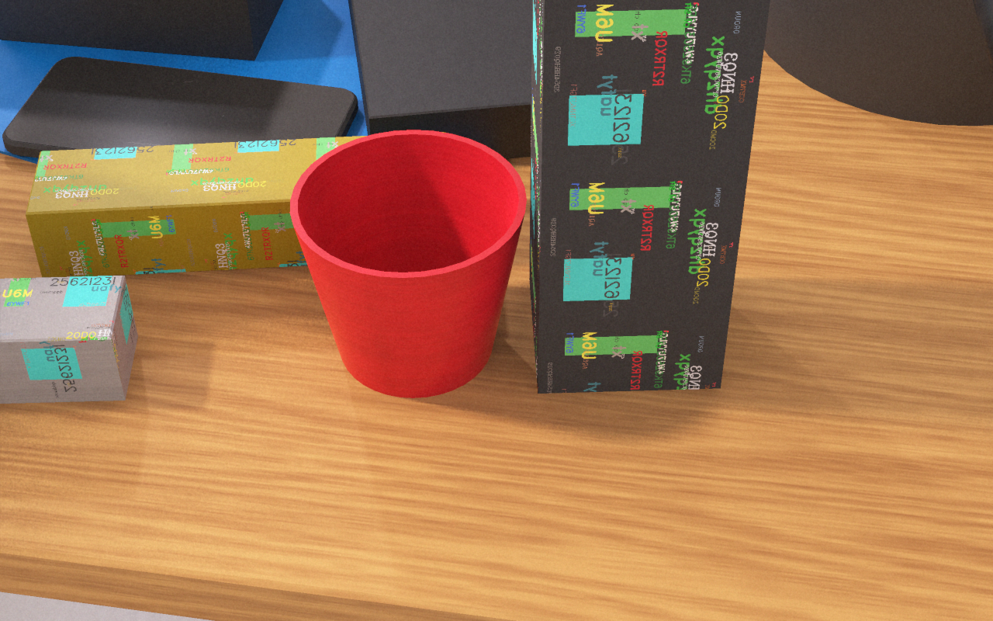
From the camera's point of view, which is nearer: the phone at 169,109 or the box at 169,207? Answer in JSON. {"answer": "box"}
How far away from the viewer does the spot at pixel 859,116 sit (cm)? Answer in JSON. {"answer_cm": 77.6}
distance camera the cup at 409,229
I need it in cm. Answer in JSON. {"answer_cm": 66.1}
